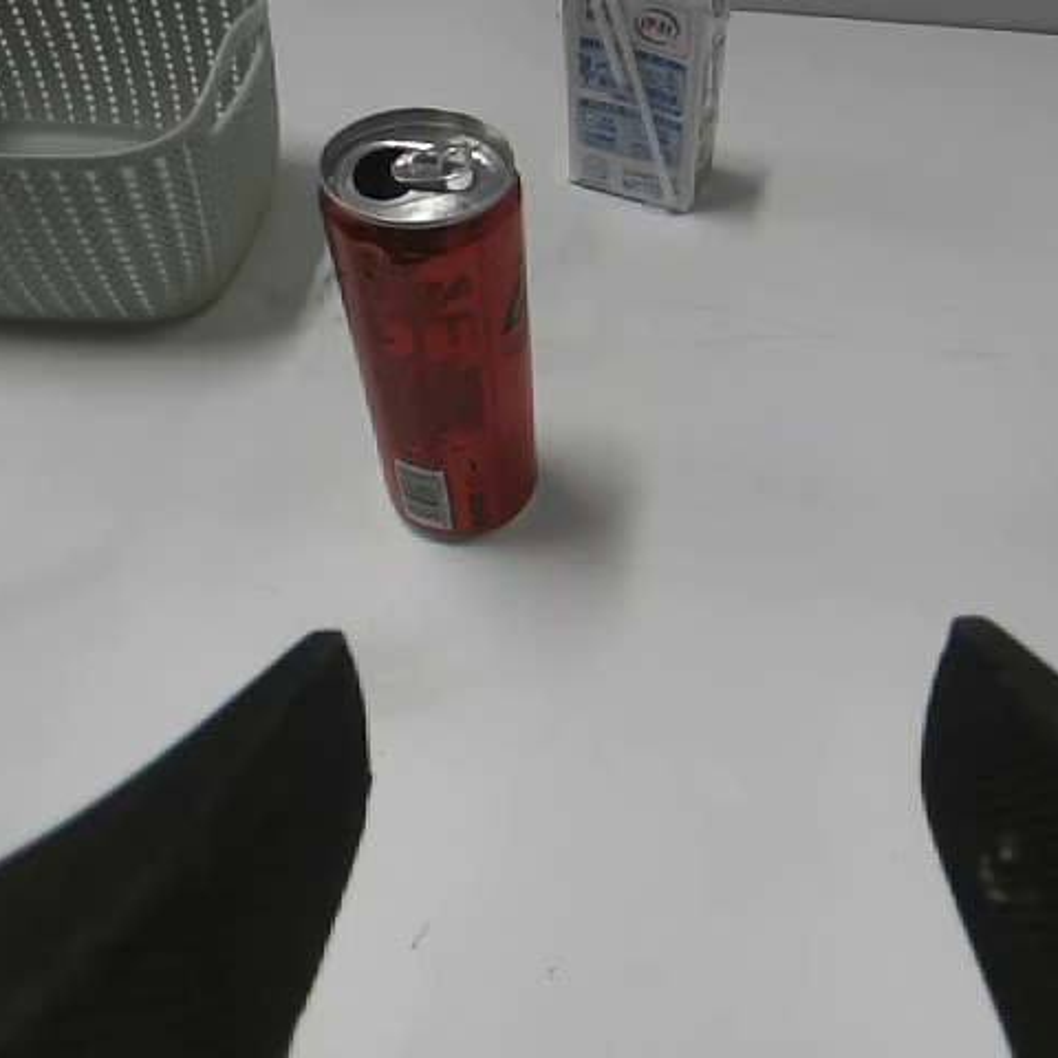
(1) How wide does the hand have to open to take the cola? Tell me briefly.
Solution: roughly 0.053 m
